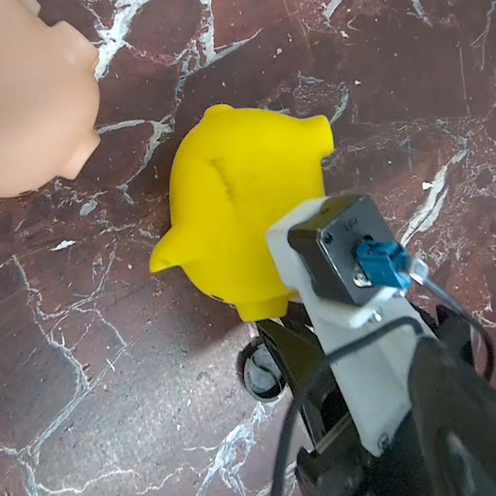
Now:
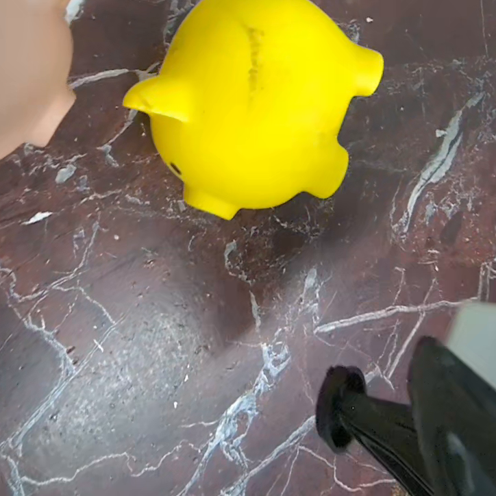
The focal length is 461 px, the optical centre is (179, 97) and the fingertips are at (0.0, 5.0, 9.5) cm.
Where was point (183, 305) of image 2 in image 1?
[187, 332]
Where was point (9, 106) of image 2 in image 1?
[46, 147]
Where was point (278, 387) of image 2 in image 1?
[275, 418]
